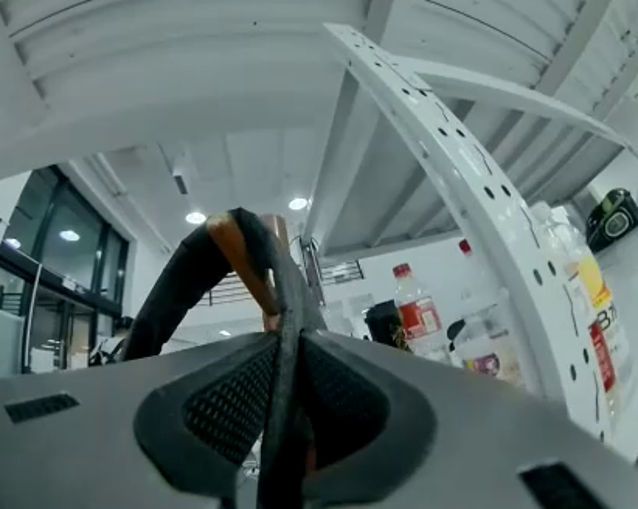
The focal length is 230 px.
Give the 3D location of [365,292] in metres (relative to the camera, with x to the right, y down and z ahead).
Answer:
(1.237, 1.024, 6.325)

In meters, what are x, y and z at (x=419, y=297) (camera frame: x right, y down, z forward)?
(0.162, 0.071, 0.373)

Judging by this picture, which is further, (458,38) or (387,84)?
(458,38)

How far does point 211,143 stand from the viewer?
10.670 ft

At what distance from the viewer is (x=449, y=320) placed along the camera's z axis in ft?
12.761

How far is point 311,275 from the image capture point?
69.2 centimetres

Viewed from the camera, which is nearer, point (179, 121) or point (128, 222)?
point (179, 121)

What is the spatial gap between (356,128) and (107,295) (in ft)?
18.670

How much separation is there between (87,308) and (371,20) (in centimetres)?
531.9

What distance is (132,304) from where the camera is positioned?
4.246 meters

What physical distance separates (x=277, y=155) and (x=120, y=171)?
287.0 cm

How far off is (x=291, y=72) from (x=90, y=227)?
5006mm

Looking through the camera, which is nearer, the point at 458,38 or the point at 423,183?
the point at 423,183

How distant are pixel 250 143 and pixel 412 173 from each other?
3619 millimetres

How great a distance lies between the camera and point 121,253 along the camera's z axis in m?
4.493

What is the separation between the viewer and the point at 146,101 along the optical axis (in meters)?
0.740

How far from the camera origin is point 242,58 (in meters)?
0.890

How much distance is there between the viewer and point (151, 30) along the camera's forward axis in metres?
0.599

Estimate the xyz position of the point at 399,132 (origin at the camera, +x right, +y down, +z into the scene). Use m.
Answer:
(0.076, -0.108, 0.191)

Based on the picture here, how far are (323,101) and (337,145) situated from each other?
86.1 cm

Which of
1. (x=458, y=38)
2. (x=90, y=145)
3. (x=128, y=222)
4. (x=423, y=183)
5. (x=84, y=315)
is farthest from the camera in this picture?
(x=128, y=222)

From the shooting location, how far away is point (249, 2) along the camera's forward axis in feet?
2.127

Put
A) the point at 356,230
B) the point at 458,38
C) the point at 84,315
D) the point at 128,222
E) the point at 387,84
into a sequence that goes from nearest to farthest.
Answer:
the point at 387,84 < the point at 356,230 < the point at 458,38 < the point at 84,315 < the point at 128,222
